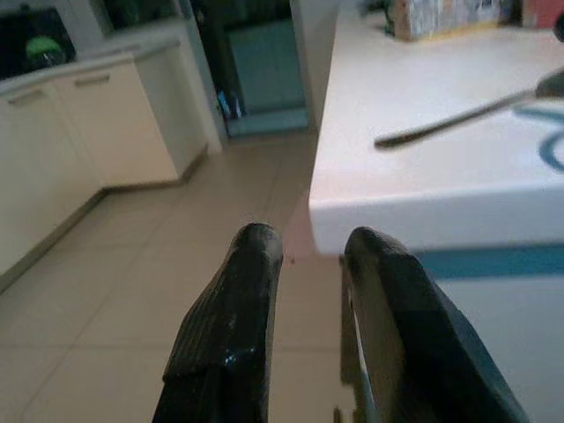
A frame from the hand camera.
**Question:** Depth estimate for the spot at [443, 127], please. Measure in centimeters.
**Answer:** Approximately 23.5cm.

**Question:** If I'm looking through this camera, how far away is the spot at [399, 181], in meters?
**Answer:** Approximately 0.190m.

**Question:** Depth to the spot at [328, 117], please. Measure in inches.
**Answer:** Approximately 12.1in.

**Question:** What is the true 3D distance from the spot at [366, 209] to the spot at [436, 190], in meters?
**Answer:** Approximately 0.036m.

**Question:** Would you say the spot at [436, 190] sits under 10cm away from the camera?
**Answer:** No.

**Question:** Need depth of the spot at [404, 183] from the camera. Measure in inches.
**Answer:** Approximately 7.4in.

